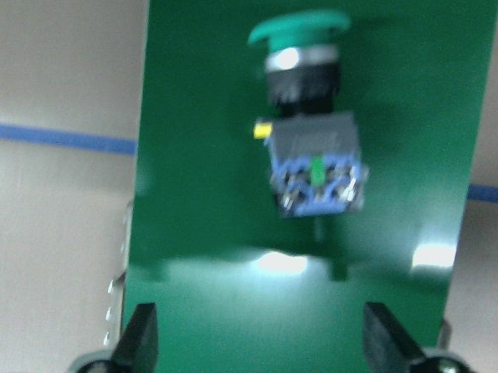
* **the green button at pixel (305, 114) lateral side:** Right
